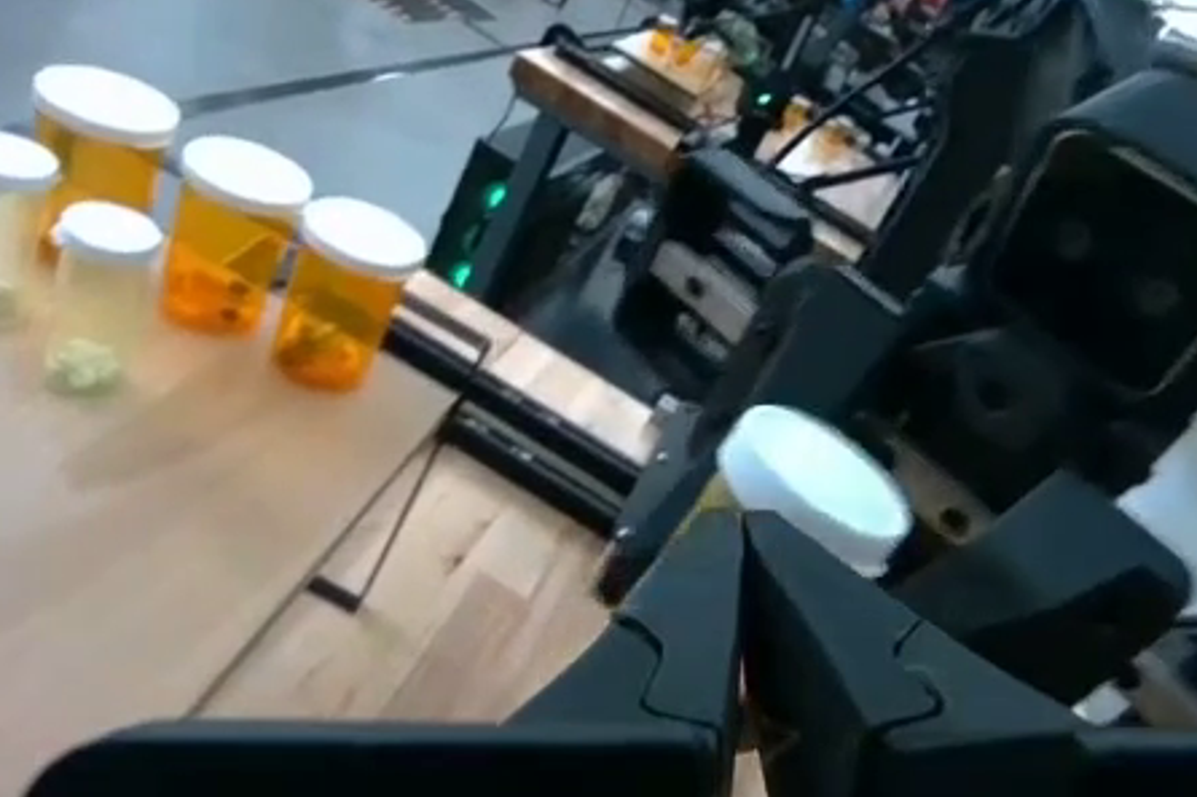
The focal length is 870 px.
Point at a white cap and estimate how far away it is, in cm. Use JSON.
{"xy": [97, 100], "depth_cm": 30.4}
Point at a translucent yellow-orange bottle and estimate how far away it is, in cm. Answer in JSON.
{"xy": [360, 256], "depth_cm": 31.4}
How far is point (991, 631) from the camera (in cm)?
15.7
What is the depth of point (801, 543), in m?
0.093
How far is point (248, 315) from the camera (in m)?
0.337
